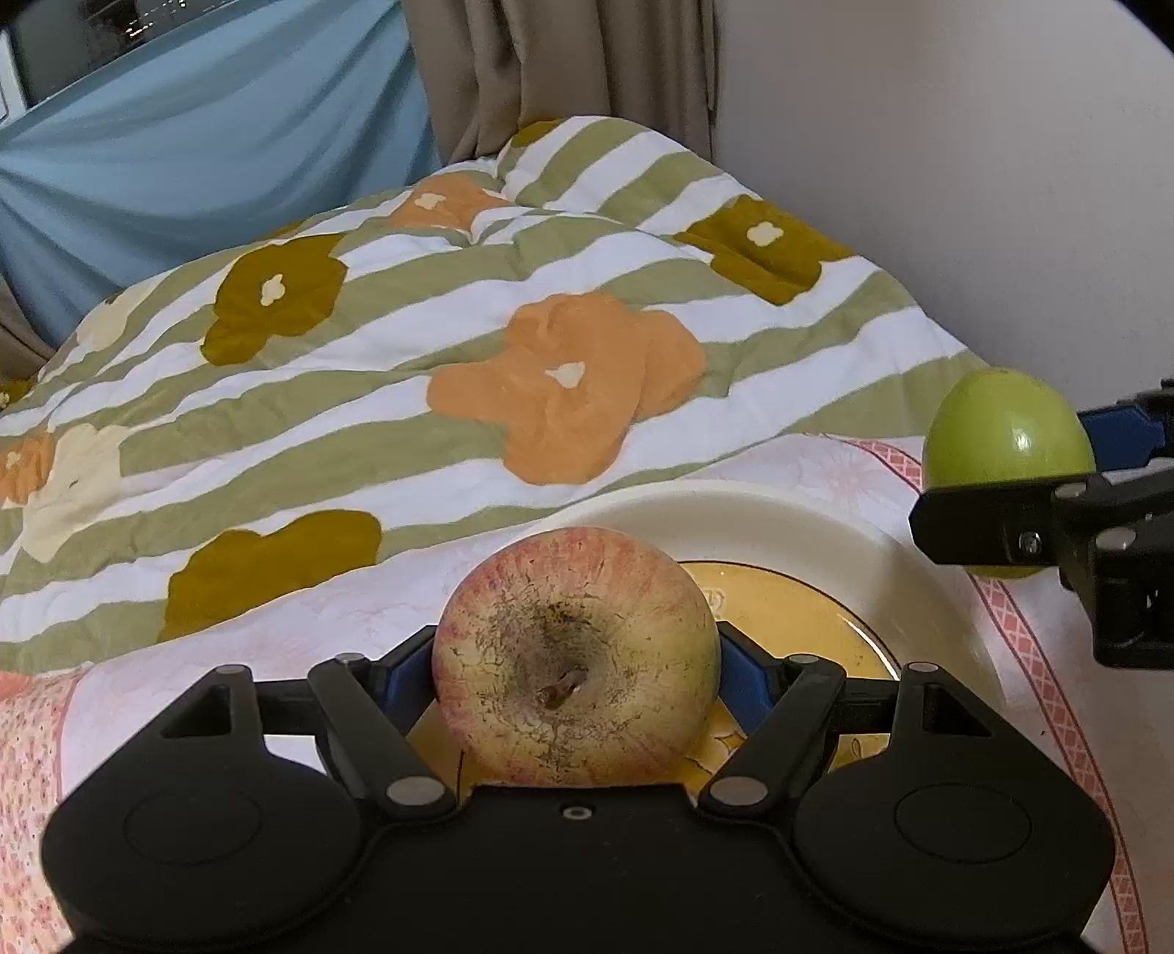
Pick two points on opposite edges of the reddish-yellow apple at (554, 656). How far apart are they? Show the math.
True size ~ 6.7 cm
Edge pixels: (433, 656), (720, 656)
Size in the image = 720 - 433 = 287 px
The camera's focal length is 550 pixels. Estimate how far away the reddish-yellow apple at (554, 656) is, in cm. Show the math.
Distance = focal length * true size / size in the image = 550 * 6.7 / 287 = 12.8 cm
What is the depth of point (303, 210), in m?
1.03
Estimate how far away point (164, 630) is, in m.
0.42
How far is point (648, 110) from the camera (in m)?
1.00
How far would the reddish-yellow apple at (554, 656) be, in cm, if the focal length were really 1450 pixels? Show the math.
Distance = focal length * true size / size in the image = 1450 * 6.7 / 287 = 33.9 cm
